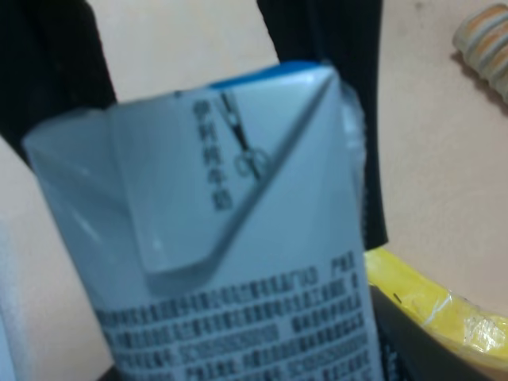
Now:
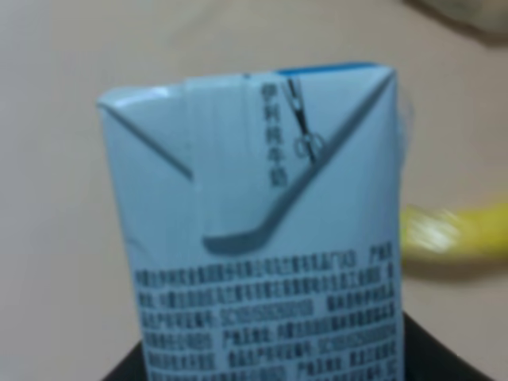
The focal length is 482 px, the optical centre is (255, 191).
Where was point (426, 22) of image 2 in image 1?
out of view
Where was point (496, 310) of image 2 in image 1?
out of view
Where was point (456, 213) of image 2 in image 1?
out of view
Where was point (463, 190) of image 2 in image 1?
out of view
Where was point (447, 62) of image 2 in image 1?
out of view
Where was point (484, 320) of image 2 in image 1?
out of view
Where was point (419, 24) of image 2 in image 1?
out of view
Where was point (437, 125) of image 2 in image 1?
out of view
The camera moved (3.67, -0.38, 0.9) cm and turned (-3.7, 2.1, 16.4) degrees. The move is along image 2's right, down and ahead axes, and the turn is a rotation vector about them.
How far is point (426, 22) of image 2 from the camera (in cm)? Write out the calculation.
In image 1: out of view, so can't triangulate
Estimated depth ~ 37.8 cm
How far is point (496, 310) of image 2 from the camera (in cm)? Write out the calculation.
In image 1: out of view, so can't triangulate
Estimated depth ~ 30.3 cm
